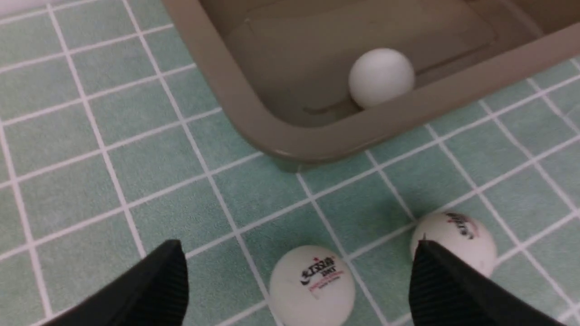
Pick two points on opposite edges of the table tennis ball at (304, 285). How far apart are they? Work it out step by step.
True span ≈ 3.9 cm
Opposite edges: (269, 285), (354, 285)
Span in pixels = 354 - 269 = 85 px
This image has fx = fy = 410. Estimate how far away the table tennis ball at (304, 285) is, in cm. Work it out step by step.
Distance = focal length · true span / span in pixels = 410 · 3.9 / 85 = 18.8 cm
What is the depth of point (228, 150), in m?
0.250
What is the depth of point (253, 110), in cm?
15.9
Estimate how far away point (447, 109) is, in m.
0.171
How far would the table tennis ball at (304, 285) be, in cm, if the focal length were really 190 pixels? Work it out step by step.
Distance = focal length · true span / span in pixels = 190 · 3.9 / 85 = 8.7 cm
